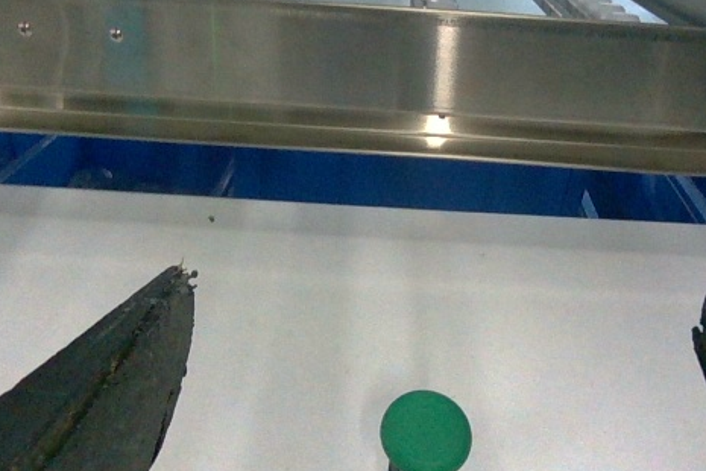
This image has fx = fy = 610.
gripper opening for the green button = 36 millimetres
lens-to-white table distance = 419 millimetres
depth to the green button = 249 millimetres
